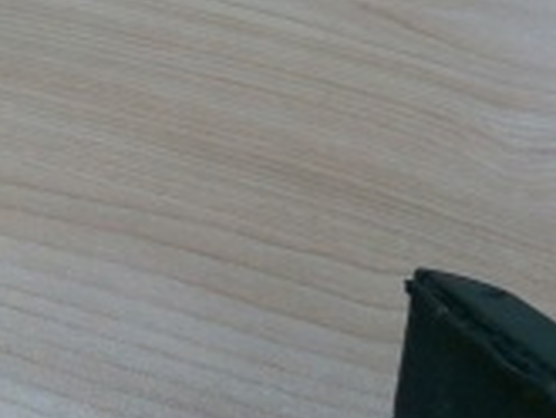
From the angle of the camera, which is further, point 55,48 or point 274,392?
point 55,48

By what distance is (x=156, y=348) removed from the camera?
0.163m

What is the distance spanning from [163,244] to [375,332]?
54 millimetres

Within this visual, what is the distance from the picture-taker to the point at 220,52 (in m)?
0.227

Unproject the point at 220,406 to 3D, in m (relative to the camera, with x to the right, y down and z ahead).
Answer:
(-0.012, 0.043, 0.157)

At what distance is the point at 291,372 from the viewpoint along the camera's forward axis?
165 mm

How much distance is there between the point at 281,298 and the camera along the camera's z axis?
0.176 metres

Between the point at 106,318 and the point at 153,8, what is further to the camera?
the point at 153,8

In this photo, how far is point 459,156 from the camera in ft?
0.691

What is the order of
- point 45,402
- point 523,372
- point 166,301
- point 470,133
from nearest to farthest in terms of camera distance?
point 523,372
point 45,402
point 166,301
point 470,133

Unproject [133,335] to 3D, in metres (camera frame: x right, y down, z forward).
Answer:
(-0.033, 0.029, 0.165)

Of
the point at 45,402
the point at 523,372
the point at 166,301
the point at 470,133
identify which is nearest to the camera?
the point at 523,372

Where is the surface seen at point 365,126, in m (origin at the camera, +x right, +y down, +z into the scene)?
(0.023, -0.022, 0.214)

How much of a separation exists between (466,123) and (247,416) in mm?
108

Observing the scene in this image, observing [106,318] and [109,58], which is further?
[109,58]

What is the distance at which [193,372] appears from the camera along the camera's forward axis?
0.161m

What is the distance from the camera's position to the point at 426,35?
0.241 m

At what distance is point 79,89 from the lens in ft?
0.691

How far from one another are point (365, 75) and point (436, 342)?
14.0 centimetres

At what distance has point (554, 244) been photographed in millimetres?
196

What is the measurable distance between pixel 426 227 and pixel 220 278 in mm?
54
